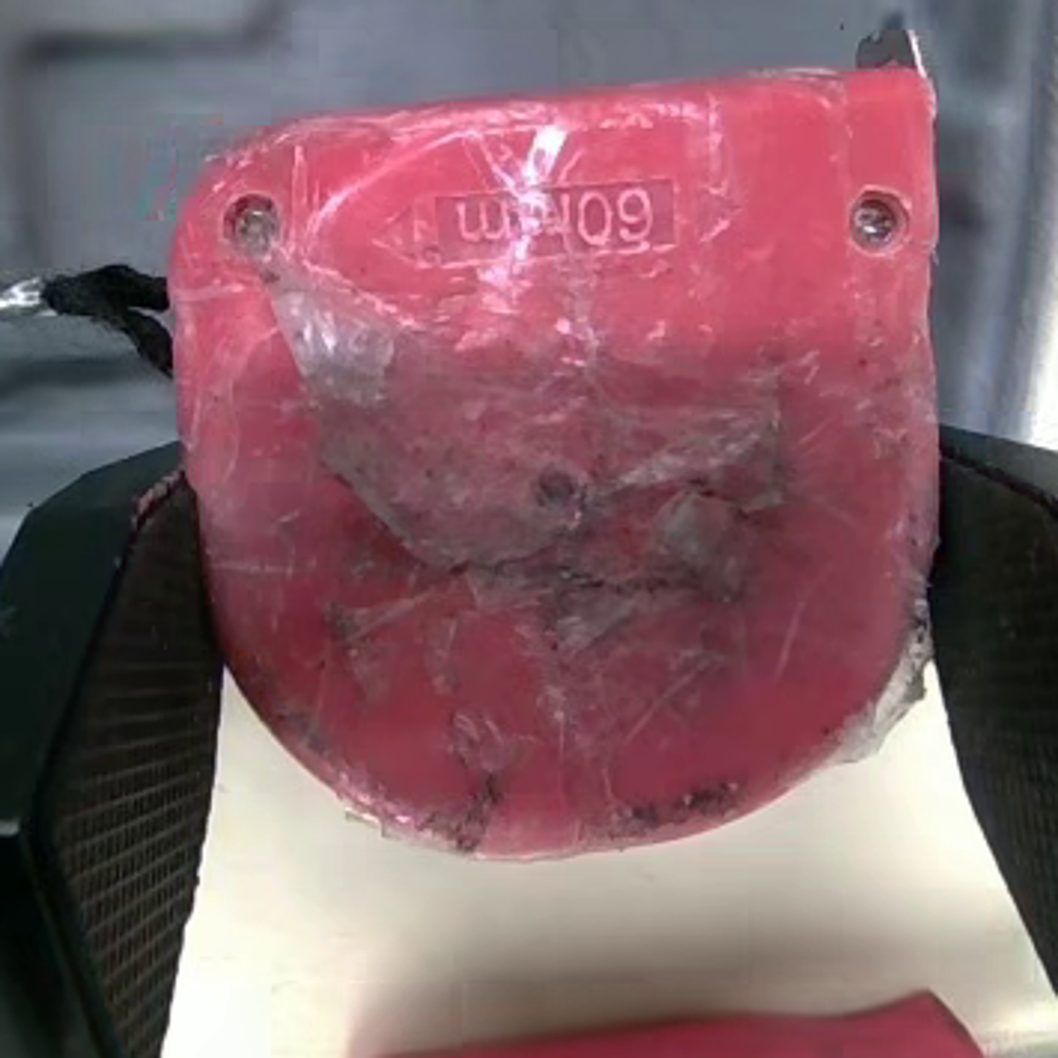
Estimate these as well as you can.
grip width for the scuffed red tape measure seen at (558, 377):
5.4 cm
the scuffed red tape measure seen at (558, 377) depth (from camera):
8.3 cm
